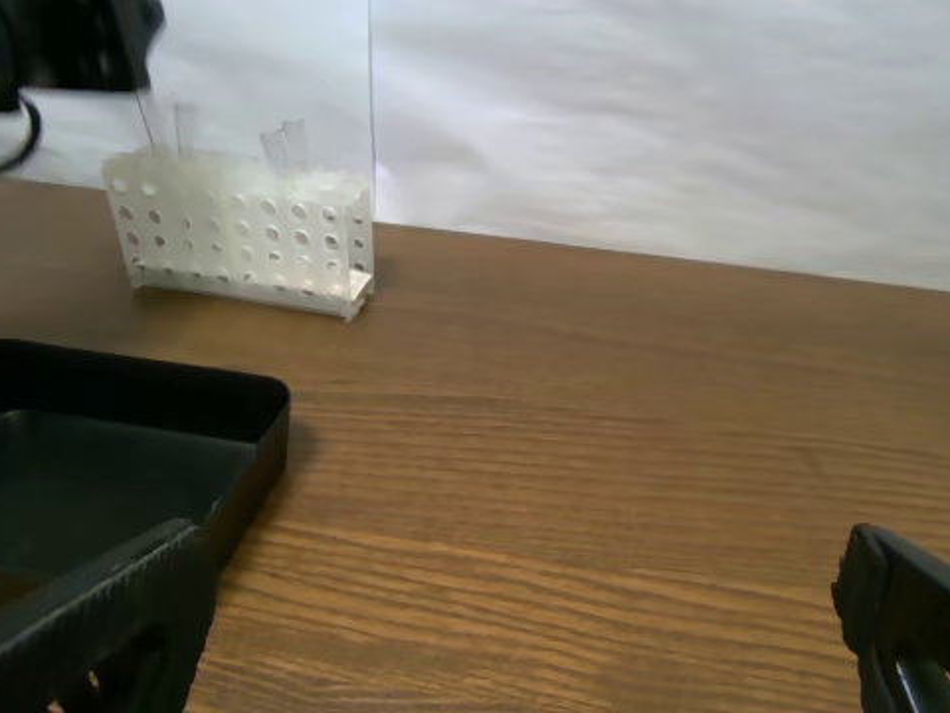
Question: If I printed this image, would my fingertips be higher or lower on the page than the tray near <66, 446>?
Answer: lower

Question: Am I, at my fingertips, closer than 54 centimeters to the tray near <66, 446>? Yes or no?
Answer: yes

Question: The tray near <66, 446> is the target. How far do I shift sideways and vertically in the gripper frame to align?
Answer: left by 25.3 centimeters, down by 13.2 centimeters

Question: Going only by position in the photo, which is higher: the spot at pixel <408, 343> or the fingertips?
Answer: the spot at pixel <408, 343>

